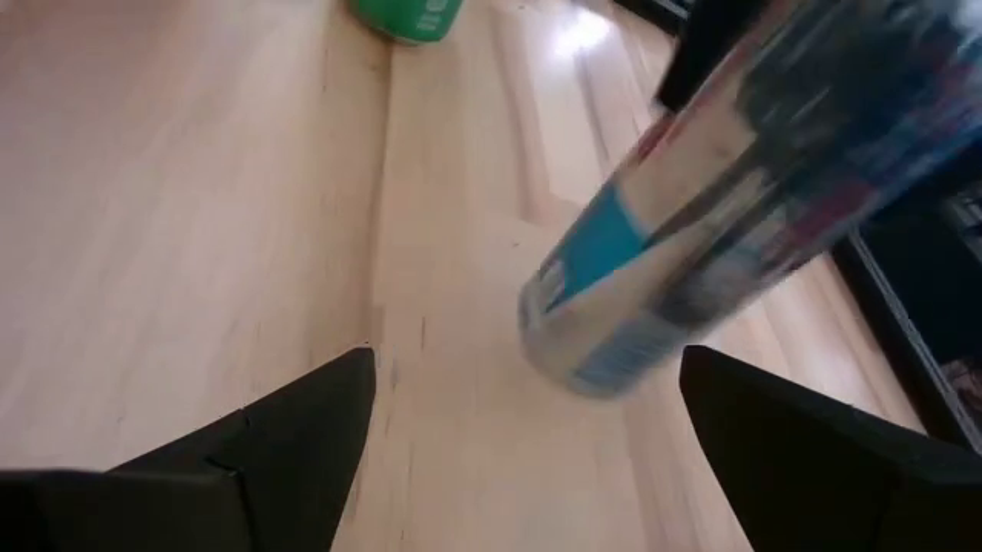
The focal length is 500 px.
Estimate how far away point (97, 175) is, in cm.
15.7
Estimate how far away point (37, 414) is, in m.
0.120
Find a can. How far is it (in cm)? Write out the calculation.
Pixel: (721, 201)
Edges: (694, 97), (807, 259)
Span in pixels = √((807 − 694)² + (259 − 97)²) = 198 px
Actual span ≈ 4.5 cm
Depth = focal length × actual span / span in pixels = 500 × 4.5 / 198 = 11.4 cm
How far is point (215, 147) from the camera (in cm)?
18.4
